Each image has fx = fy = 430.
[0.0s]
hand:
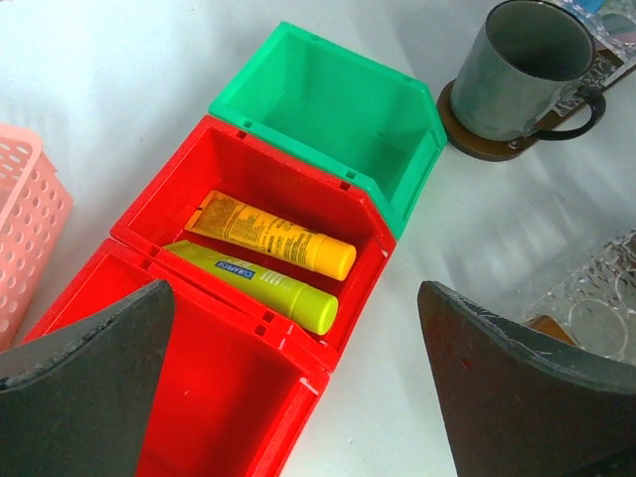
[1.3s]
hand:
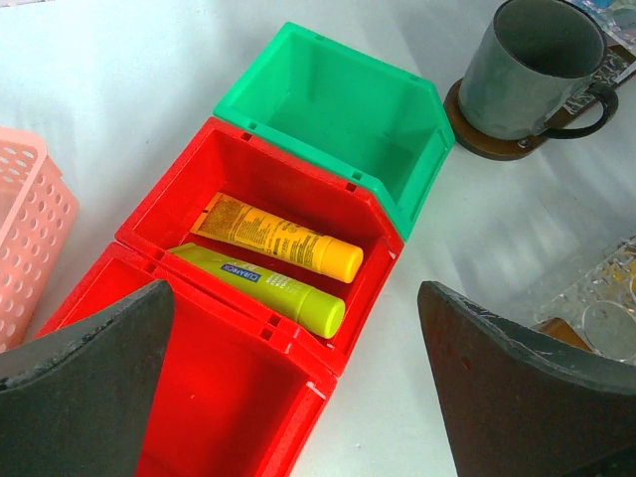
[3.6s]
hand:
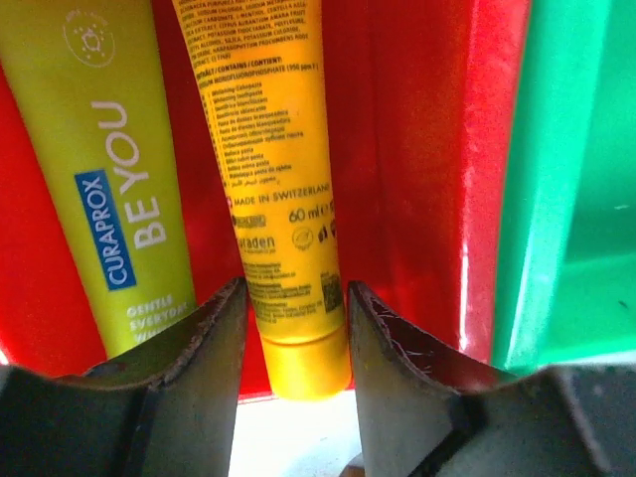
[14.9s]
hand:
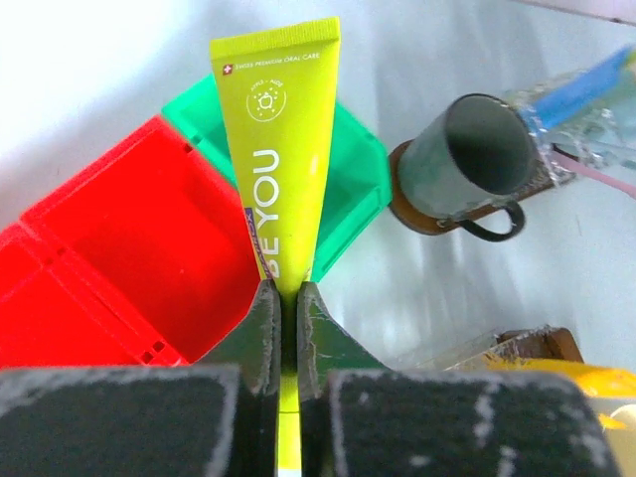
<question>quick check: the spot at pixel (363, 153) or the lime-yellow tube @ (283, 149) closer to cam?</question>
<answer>lime-yellow tube @ (283, 149)</answer>
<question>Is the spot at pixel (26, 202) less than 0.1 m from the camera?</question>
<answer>no</answer>
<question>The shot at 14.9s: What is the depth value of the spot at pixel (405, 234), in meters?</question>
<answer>0.445</answer>
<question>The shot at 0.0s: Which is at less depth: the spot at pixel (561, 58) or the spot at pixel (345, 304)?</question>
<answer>spot at pixel (345, 304)</answer>
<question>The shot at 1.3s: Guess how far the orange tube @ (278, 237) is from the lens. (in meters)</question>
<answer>0.333</answer>
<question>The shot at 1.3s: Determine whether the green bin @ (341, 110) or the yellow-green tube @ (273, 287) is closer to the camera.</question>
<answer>yellow-green tube</answer>
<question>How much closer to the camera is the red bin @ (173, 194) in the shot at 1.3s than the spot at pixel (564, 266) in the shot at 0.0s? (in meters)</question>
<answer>0.083</answer>
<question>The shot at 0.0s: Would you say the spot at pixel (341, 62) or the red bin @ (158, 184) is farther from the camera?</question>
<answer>spot at pixel (341, 62)</answer>
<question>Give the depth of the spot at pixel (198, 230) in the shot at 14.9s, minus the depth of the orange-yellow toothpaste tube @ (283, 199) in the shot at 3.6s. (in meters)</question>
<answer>0.256</answer>
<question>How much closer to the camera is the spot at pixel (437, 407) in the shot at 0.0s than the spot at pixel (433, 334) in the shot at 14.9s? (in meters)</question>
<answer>0.088</answer>
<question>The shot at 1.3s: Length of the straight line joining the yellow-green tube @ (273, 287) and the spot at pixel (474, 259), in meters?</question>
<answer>0.193</answer>
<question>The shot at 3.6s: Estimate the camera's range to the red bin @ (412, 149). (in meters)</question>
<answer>0.113</answer>
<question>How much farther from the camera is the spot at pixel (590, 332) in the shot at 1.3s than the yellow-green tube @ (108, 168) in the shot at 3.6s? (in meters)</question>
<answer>0.255</answer>
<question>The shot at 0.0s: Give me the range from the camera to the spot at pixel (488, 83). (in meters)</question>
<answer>0.361</answer>
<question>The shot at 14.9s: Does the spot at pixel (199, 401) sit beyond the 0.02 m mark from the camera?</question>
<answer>yes</answer>
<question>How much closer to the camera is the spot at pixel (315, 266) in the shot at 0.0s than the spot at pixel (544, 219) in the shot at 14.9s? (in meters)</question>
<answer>0.179</answer>
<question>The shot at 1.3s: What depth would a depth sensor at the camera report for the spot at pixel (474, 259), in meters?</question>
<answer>0.386</answer>
